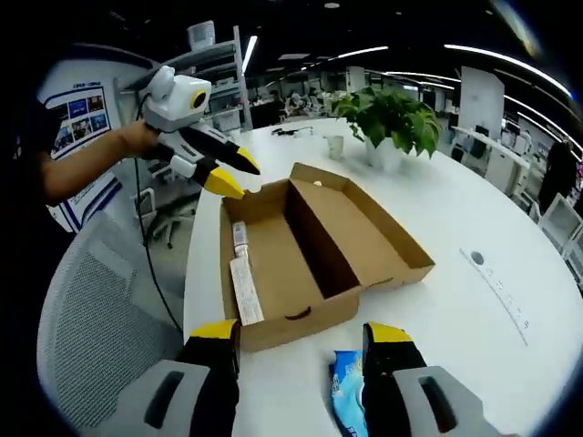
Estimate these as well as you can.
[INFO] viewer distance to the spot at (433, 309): 24.0cm
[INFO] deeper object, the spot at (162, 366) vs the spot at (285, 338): the spot at (285, 338)
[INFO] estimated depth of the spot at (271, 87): 464.5cm
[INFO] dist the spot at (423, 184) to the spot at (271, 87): 611.5cm
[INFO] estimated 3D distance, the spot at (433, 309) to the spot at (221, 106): 390.8cm
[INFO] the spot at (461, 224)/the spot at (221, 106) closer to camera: the spot at (461, 224)
